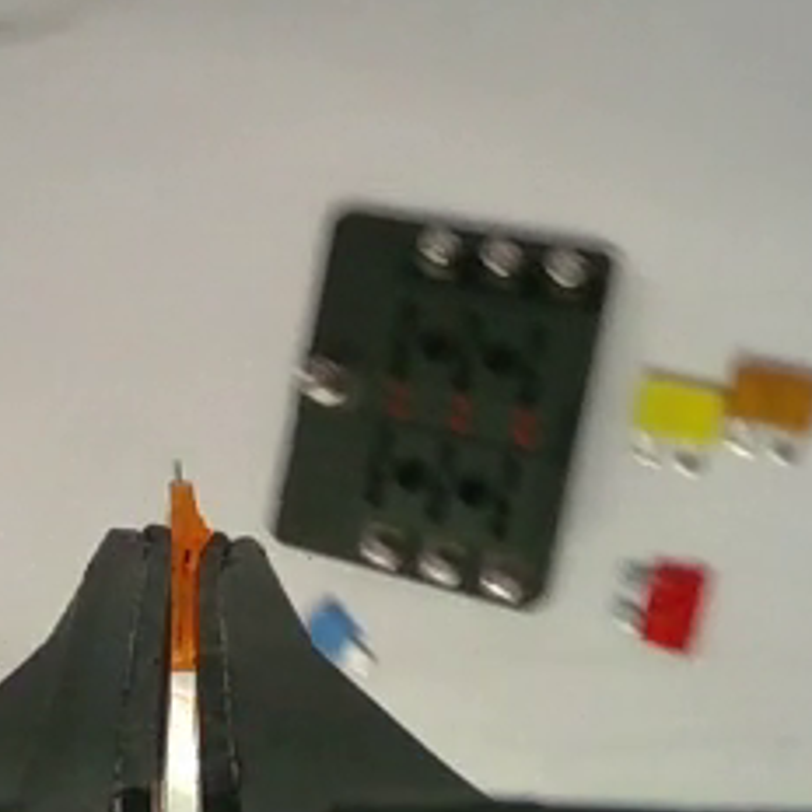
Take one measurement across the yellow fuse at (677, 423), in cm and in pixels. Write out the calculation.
Real span ≈ 1.9 cm
Edges: (636, 415), (722, 432)
Apparent span = √((722 - 636)² + (432 - 415)²) = 88 px
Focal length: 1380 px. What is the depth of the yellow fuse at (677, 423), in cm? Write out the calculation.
Depth = focal length · real span / apparent span = 1380 · 1.9 / 88 = 29.8 cm
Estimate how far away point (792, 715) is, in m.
0.300
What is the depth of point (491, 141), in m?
0.325
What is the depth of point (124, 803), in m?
0.077
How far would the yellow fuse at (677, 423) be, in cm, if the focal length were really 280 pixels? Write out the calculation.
Depth = focal length · real span / apparent span = 280 · 1.9 / 88 = 6.0 cm
